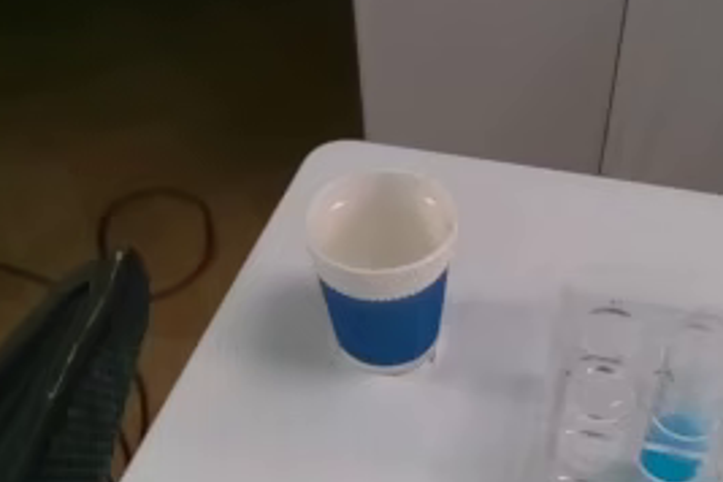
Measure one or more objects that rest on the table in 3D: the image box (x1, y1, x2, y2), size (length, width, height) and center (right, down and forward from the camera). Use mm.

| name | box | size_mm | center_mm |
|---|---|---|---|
| blue and white paper cup | [306, 171, 458, 374] | [72, 69, 89] | [13, 24, 474] |

